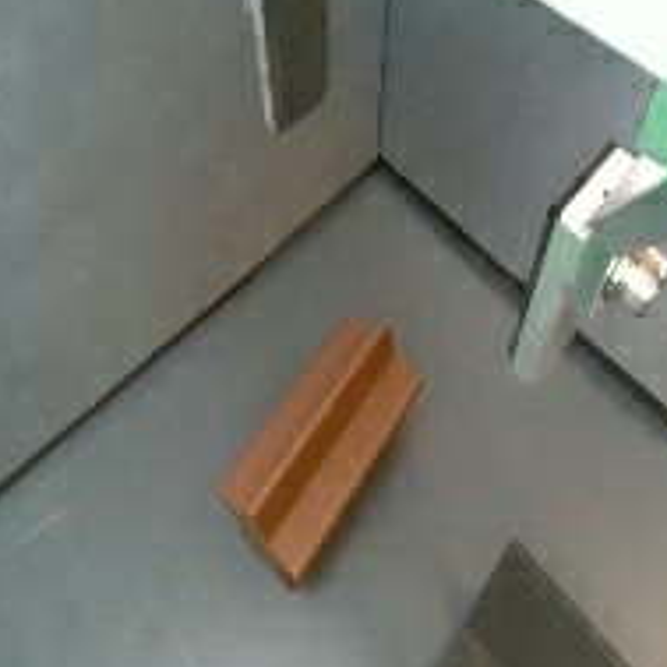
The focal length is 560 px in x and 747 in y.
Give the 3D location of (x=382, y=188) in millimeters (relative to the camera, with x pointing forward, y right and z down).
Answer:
(402, 36, -79)

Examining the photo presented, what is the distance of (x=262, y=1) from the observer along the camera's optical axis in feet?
0.429

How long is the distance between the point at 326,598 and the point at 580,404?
16.8 centimetres

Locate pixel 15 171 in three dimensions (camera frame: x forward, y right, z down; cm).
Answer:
(29.9, -16.8, -6.5)

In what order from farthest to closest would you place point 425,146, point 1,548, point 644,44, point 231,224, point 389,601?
point 425,146 → point 231,224 → point 1,548 → point 389,601 → point 644,44

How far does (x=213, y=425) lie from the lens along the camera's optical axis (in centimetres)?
32.3

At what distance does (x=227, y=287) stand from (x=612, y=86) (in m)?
0.252

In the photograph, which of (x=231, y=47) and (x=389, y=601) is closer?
(x=389, y=601)

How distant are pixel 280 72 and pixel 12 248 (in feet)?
0.732

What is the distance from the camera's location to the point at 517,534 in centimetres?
28.4

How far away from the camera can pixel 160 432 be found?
0.322 m

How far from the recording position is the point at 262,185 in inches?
14.28

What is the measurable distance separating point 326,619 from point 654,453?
7.62 inches

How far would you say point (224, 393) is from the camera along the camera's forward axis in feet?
1.088

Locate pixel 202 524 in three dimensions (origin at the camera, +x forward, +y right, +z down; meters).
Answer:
(0.296, -0.068, 0.075)

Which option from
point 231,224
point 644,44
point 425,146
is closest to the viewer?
point 644,44

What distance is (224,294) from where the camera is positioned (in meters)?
0.364

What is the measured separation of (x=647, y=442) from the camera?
0.993ft

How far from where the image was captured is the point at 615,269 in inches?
4.03

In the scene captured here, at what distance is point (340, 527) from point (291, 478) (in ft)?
0.164

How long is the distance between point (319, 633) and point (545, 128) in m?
0.257

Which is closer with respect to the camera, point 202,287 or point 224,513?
point 224,513

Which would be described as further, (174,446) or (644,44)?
(174,446)
